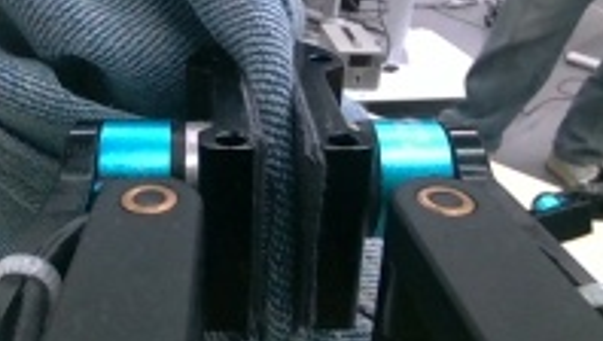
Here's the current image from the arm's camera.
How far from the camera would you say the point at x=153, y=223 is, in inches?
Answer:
It's 2.7 inches away.
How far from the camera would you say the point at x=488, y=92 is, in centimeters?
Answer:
About 176.1 centimeters from the camera.
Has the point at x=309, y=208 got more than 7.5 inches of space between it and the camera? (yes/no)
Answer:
no
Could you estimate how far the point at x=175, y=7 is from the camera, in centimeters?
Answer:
Close to 10.4 centimeters.
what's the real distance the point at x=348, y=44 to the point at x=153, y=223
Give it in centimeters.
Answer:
That's roughly 219.9 centimeters.
